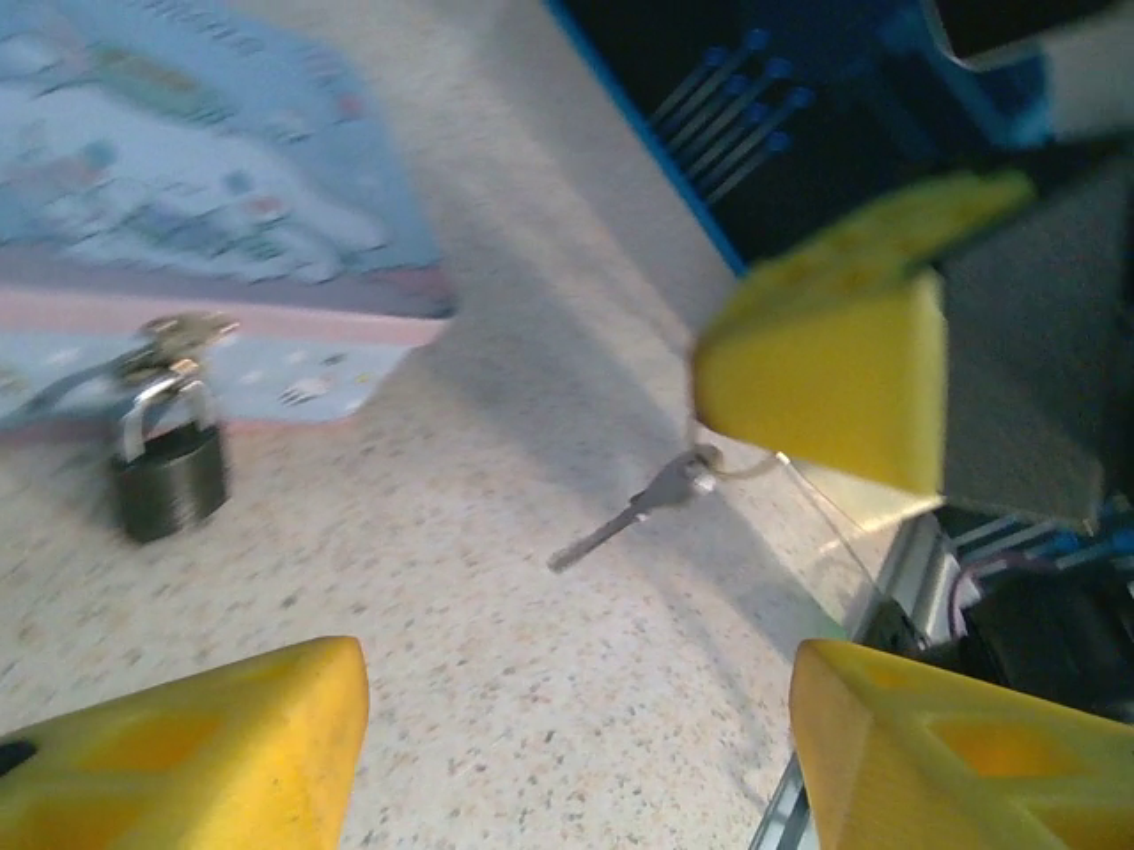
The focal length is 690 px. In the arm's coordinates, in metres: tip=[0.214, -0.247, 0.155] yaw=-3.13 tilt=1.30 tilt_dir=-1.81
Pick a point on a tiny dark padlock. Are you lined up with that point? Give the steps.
Tiny dark padlock: pixel (169, 468)
Spot straight below the gripper: (202, 841)
Error right in the image ≈ -0.048 m
Error up in the image ≈ 0.081 m
Image right, in the arm's axes = (cos(yaw), sin(yaw)) = (cos(-3.13), sin(-3.13)) = (-1.000, -0.012)
Image up, in the arm's axes = (-sin(yaw), cos(yaw)) = (0.012, -1.000)
Move = error right × image right + error up × image up = -0.048 × (-1.000, -0.012) + 0.081 × (0.012, -1.000) = (0.049, -0.080) m
Target = tip + move = (0.214, -0.247) + (0.049, -0.080) = (0.263, -0.327) m
Distance to move = √(0.049² + (-0.080)²) = 0.094 m
Lined up (within 0.02 m)? 0.094 ≥ 0.02, so no
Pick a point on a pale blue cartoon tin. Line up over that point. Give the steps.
Pale blue cartoon tin: pixel (197, 213)
Spot straight below the gripper: (202, 841)
Error right in the image ≈ -0.074 m
Error up in the image ≈ 0.126 m
Image right, in the arm's axes = (cos(yaw), sin(yaw)) = (cos(-3.13), sin(-3.13)) = (-1.000, -0.012)
Image up, in the arm's axes = (-sin(yaw), cos(yaw)) = (0.012, -1.000)
Move = error right × image right + error up × image up = -0.074 × (-1.000, -0.012) + 0.126 × (0.012, -1.000) = (0.076, -0.125) m
Target = tip + move = (0.214, -0.247) + (0.076, -0.125) = (0.290, -0.372) m
Distance to move = √(0.076² + (-0.125)²) = 0.146 m
Already lined up (within 0.02 m)? 0.146 ≥ 0.02, so no
